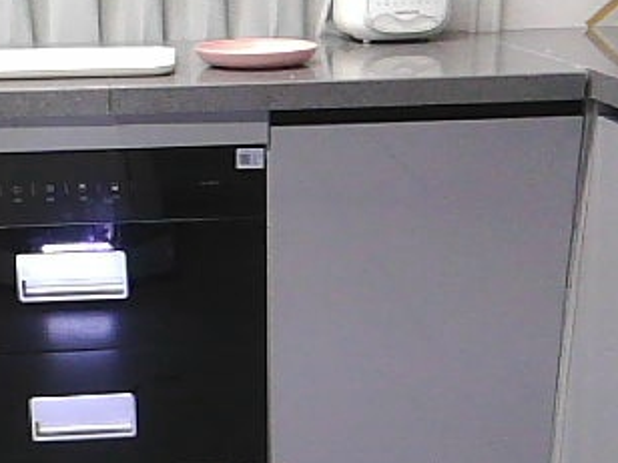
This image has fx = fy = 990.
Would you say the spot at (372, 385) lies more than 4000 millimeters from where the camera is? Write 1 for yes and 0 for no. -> 0
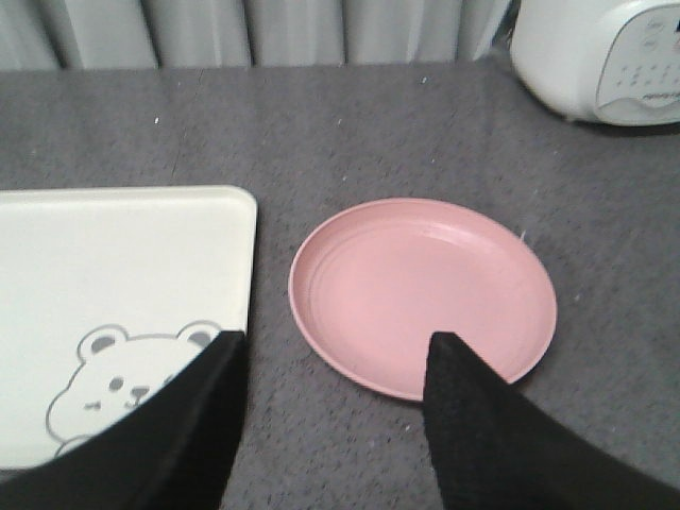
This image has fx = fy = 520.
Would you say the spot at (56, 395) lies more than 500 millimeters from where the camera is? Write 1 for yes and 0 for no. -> 0
